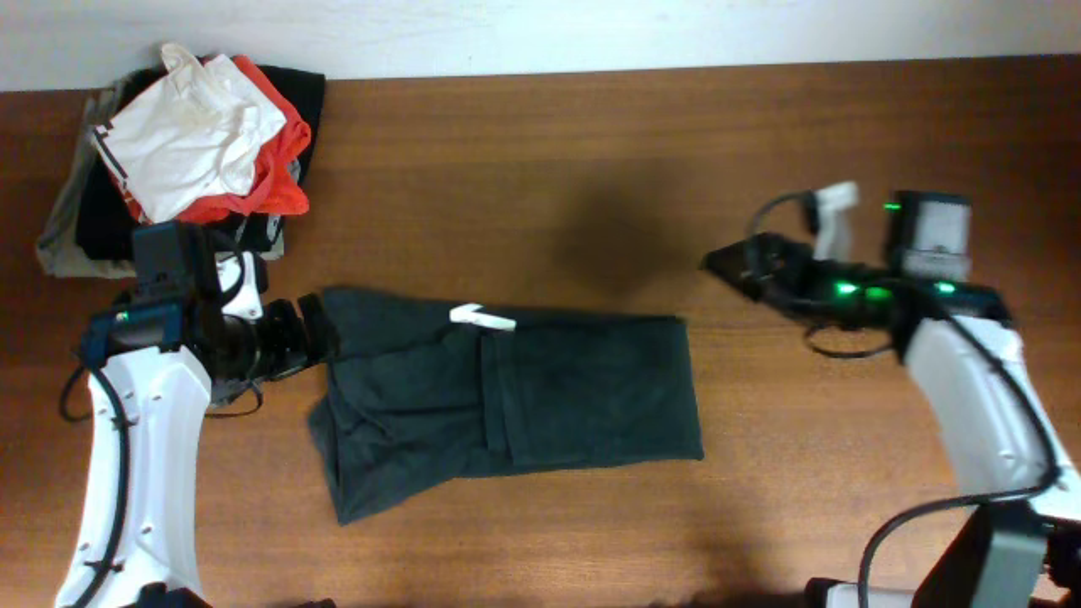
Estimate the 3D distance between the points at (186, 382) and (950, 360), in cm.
53.0
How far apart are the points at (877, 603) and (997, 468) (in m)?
0.189
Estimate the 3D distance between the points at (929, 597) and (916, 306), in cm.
22.7
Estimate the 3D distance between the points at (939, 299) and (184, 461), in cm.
54.9
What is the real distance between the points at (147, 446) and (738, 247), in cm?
53.6
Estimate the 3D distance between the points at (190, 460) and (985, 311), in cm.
57.6
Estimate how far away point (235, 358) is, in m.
0.641
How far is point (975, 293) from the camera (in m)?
0.600
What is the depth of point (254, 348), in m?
0.668
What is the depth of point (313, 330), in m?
0.726
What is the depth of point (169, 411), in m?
0.489
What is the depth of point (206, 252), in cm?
63.6
